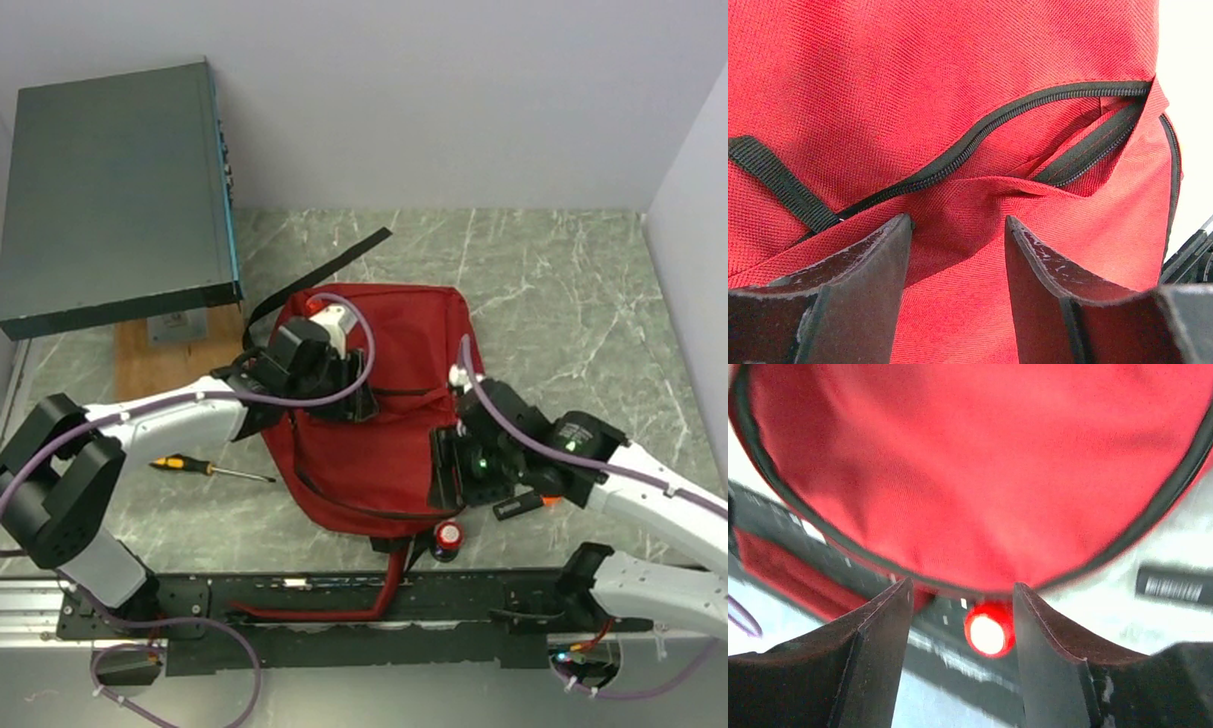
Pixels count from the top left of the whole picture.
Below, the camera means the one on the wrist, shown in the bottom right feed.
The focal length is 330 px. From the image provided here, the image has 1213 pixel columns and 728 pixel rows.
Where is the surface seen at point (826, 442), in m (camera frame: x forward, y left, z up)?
(0.235, 0.103, 0.074)

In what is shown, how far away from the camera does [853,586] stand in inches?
13.76

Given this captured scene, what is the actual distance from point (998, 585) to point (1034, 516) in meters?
0.046

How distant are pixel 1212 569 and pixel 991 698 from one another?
226mm

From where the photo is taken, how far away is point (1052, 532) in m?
0.188

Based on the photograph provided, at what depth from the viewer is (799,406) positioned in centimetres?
22.8

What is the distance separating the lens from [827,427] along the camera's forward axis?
0.235 metres

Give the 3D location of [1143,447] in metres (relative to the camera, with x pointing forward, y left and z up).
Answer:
(0.150, -0.080, 0.045)

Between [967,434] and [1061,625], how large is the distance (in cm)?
14.2

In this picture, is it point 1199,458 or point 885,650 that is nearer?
point 885,650

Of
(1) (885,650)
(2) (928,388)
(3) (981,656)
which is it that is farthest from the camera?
(3) (981,656)

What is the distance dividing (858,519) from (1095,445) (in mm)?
152

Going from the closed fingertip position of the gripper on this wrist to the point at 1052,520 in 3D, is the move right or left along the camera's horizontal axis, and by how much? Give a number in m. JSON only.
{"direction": "right", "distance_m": 0.051}

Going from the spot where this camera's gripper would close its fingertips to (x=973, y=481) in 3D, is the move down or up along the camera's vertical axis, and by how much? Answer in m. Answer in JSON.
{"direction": "up", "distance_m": 0.058}

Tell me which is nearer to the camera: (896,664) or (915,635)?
(896,664)

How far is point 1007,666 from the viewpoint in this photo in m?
0.310

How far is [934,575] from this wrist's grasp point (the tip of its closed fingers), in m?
0.060

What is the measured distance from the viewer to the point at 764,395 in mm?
219

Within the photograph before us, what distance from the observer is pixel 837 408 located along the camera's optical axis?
0.765 feet

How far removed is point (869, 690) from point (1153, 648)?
24.2 cm

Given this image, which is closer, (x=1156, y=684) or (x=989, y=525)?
(x=1156, y=684)

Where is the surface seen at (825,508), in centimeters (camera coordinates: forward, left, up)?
(22.1, 9.7, 2.5)

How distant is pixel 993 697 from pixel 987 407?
0.271 metres

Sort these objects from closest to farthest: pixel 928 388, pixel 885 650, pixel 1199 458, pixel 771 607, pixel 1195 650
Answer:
pixel 1195 650 < pixel 885 650 < pixel 1199 458 < pixel 928 388 < pixel 771 607

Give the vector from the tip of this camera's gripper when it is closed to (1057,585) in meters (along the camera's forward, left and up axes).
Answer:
(0.050, -0.057, -0.006)

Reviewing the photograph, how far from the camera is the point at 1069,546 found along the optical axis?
0.185m

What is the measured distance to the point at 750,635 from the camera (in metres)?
0.450
